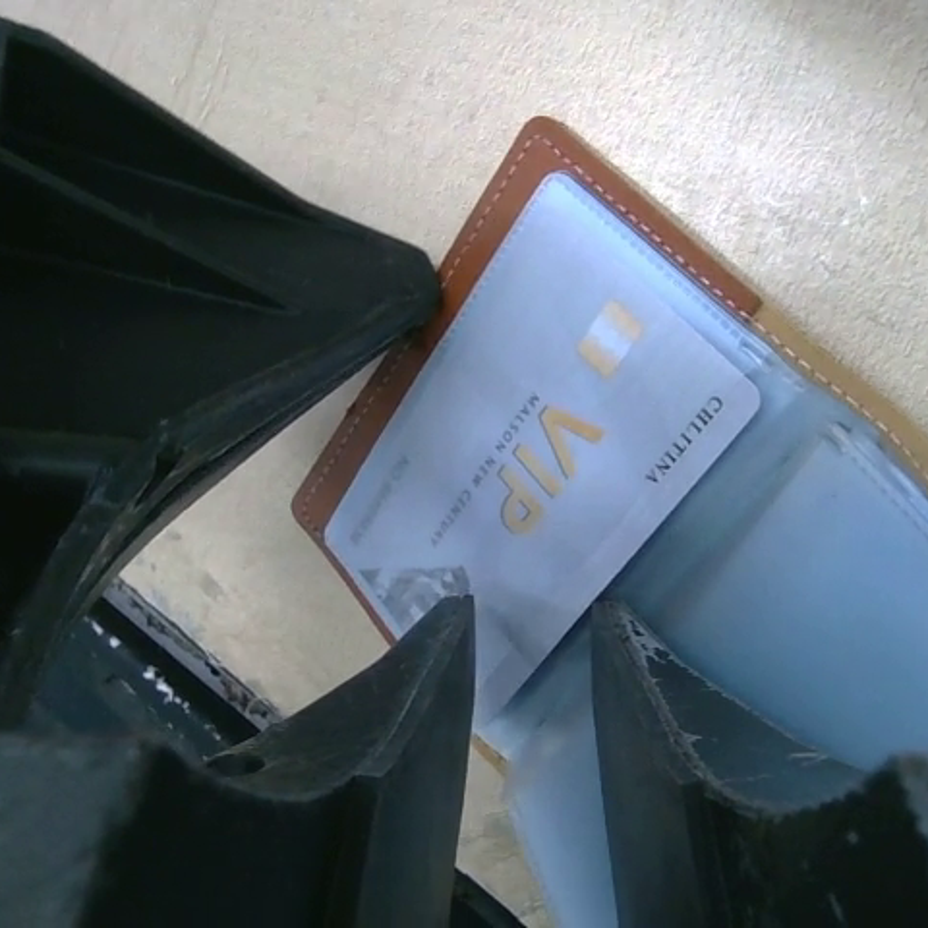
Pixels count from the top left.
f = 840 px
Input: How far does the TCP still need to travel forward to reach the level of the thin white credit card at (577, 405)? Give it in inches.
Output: 1
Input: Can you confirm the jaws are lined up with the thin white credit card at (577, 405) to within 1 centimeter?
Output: No
